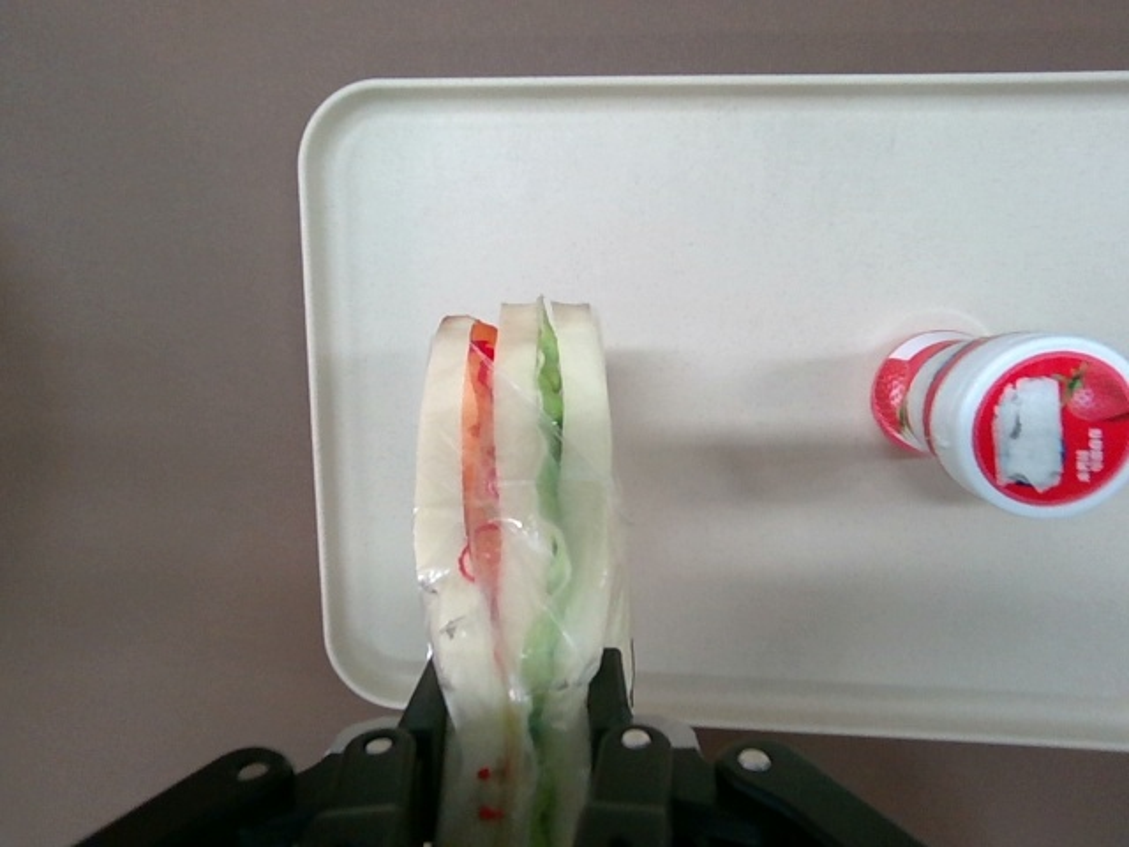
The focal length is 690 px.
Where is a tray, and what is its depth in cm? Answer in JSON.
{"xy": [794, 267], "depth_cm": 27.0}
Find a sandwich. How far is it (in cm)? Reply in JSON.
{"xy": [523, 512], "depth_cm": 15.1}
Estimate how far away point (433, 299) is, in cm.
28.4
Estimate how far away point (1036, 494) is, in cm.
19.6
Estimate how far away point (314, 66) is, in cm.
27.3
